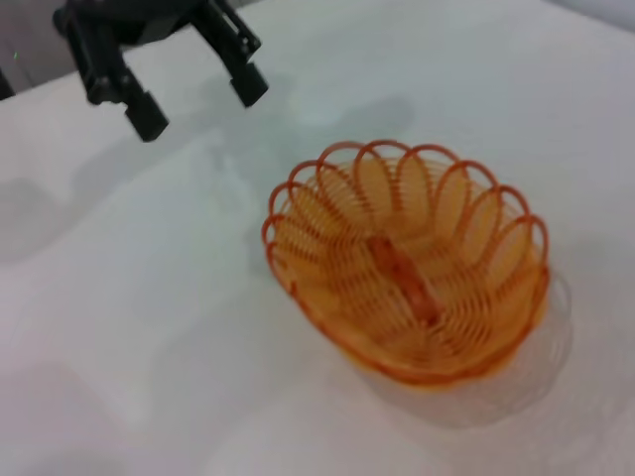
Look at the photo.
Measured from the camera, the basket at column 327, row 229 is 38 centimetres away.
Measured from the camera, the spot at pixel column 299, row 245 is 36 centimetres away.
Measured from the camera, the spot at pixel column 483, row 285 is 33 centimetres away.
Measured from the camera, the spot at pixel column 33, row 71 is 190 centimetres away.
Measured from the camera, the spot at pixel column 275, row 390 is 33 centimetres away.
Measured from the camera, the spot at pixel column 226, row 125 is 56 centimetres away.
